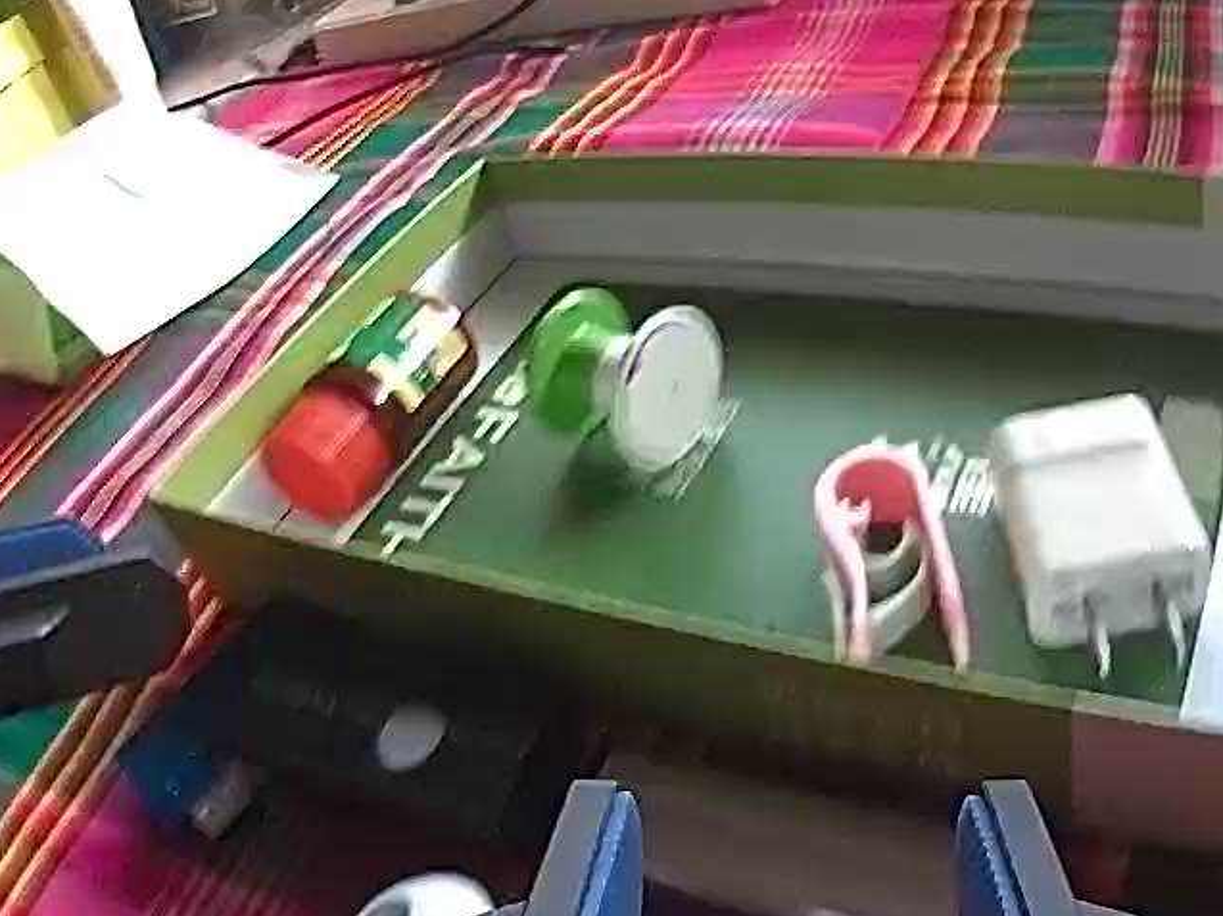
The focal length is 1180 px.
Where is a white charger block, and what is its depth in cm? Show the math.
Location: (1108, 542)
Opposite edges: (1012, 559), (1199, 512)
Size in the image = sqrt((1199 - 1012)^2 + (559 - 512)^2) = 193 px
True size: about 3.4 cm
Depth = focal length * true size / size in the image = 1180 * 3.4 / 193 = 20.8 cm
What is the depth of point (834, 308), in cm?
29.4
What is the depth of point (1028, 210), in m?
0.270
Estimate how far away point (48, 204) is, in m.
0.363
